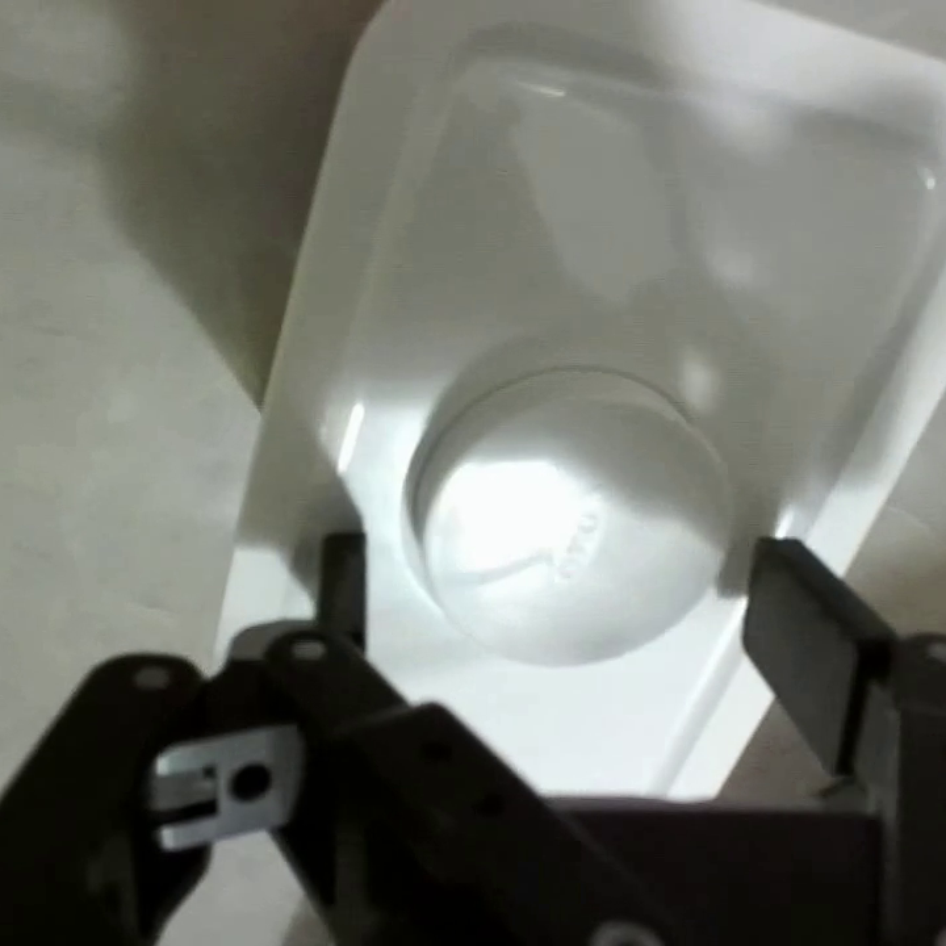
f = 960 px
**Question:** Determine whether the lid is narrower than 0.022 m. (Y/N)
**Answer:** N

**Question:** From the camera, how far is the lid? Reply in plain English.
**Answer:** Roughly 0.153 m from the viewpoint.

